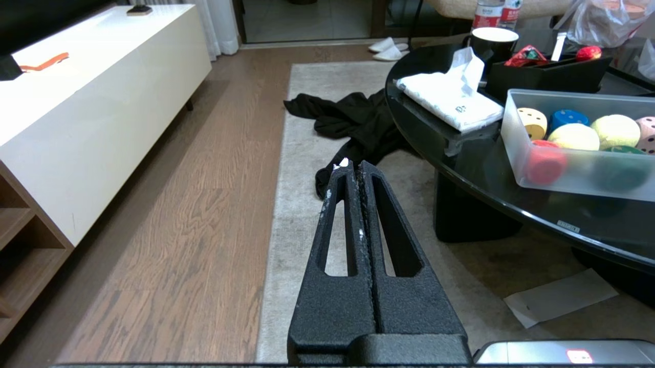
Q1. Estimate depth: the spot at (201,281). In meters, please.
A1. Estimated at 0.819 m.

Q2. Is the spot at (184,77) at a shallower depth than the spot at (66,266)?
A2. No.

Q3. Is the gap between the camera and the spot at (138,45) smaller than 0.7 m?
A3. No.

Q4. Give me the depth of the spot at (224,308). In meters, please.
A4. The depth is 0.764 m.

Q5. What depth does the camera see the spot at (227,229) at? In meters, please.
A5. Approximately 0.947 m.

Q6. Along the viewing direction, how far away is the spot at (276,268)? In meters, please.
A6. Depth: 0.840 m.

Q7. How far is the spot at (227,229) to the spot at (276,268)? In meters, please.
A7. Roughly 0.211 m in a straight line.

